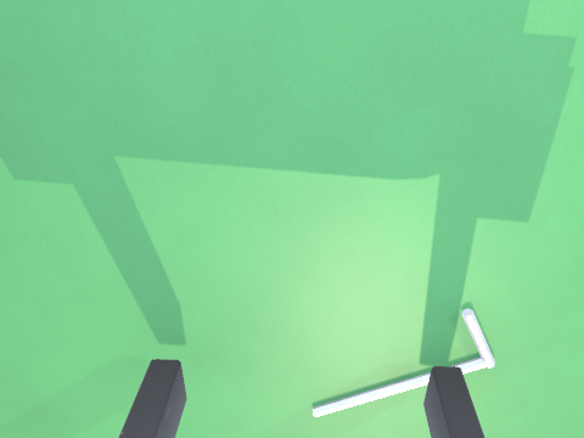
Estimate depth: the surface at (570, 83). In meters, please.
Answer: Somewhere near 0.087 m.
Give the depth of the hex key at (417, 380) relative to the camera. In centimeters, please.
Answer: Roughly 12.8 cm.
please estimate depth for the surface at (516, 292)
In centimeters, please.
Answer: I'd estimate 11.3 cm.
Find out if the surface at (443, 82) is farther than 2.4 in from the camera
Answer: yep
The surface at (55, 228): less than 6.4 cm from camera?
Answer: nope
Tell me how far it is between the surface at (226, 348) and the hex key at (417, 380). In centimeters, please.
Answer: Best guess: 5.6 cm.
